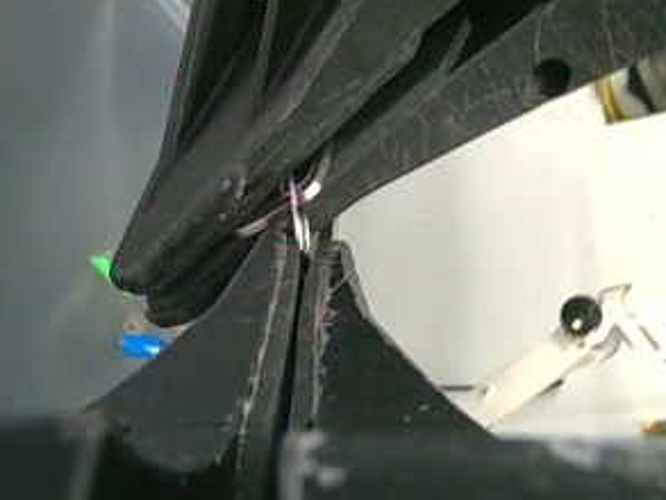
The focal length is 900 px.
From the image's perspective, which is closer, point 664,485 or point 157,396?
point 664,485

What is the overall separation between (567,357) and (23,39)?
25.30 inches

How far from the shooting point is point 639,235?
237.1 centimetres

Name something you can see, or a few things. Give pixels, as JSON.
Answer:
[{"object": "thin wire keyring", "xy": [303, 198]}]

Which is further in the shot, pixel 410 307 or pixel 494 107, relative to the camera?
pixel 410 307

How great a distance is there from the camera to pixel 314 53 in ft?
0.488

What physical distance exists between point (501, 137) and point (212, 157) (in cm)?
270.3

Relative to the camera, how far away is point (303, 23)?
16.6 cm

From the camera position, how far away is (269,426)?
0.079m

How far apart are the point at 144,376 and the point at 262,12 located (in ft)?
0.366

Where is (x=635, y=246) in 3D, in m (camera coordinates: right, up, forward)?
(0.796, 0.012, 2.359)

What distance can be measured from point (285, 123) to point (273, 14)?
28 mm

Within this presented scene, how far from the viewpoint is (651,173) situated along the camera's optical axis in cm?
244.7

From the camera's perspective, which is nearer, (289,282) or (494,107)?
(289,282)

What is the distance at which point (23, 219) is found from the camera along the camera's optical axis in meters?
0.674

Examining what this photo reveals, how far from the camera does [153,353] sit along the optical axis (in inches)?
29.93

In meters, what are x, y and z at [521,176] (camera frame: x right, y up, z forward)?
(0.562, 0.223, 2.658)

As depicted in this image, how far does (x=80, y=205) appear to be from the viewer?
73.5 cm
